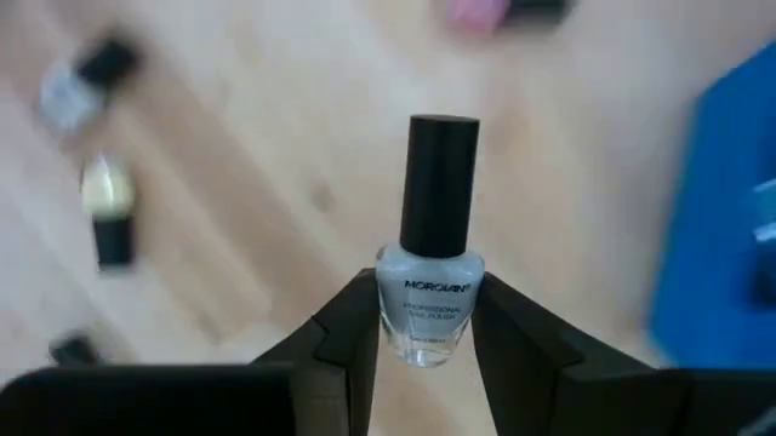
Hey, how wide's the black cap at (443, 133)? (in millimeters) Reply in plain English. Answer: Side to side, the width of the black cap at (443, 133) is about 15 mm.
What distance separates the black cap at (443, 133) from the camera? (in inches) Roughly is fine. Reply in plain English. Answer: The depth of the black cap at (443, 133) is 3 in.
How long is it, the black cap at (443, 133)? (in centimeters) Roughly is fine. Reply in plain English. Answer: Measured along its longest side, the black cap at (443, 133) is about 3 cm.
